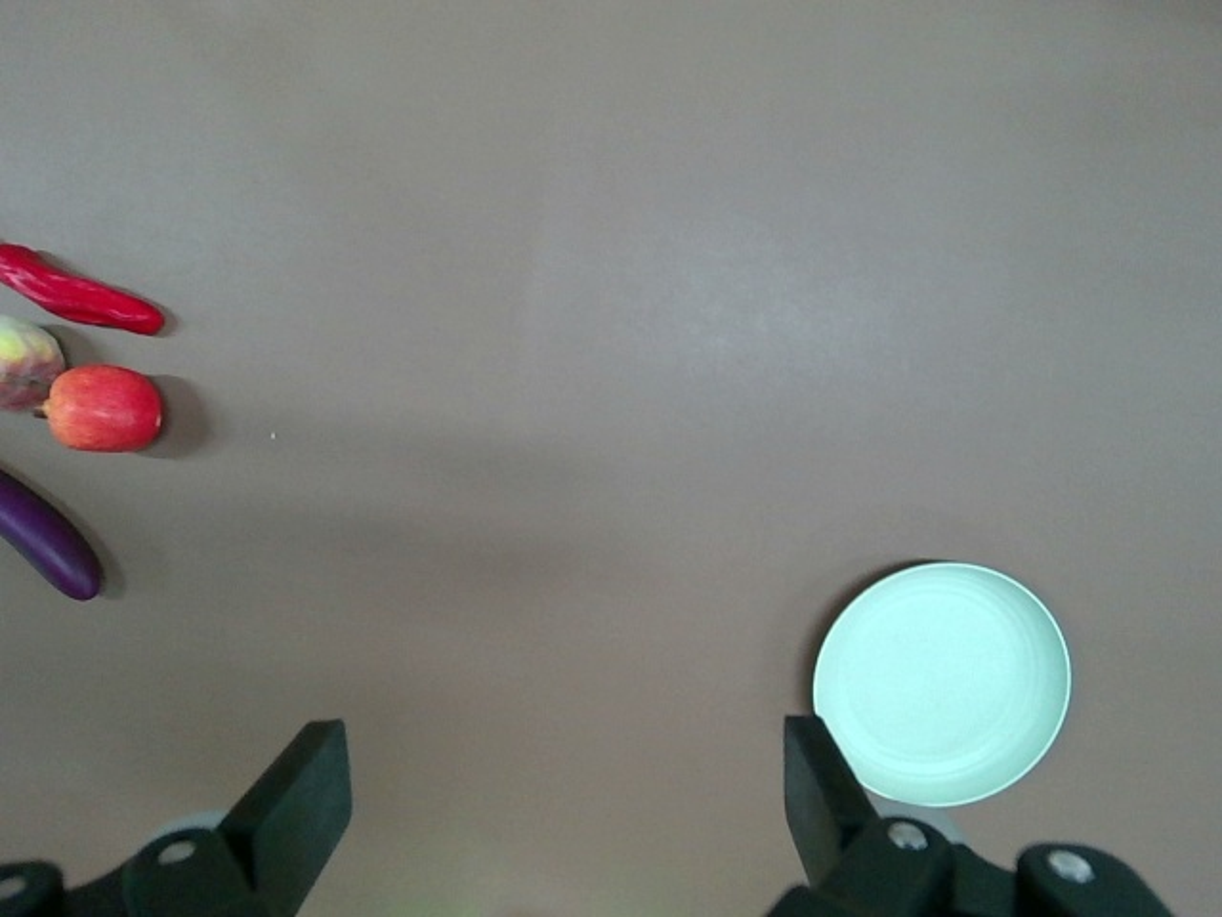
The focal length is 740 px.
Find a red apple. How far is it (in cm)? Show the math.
Pixel: (104, 409)
Opposite edges: (102, 365), (102, 449)
Span in the image = 449 - 365 = 84 px
Actual span ~ 6.7 cm
Depth = focal length * actual span / span in the image = 740 * 6.7 / 84 = 59.0 cm
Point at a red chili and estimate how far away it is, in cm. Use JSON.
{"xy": [73, 297], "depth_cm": 59.4}
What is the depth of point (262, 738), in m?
0.68
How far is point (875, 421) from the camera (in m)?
0.64
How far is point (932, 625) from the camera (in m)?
0.65
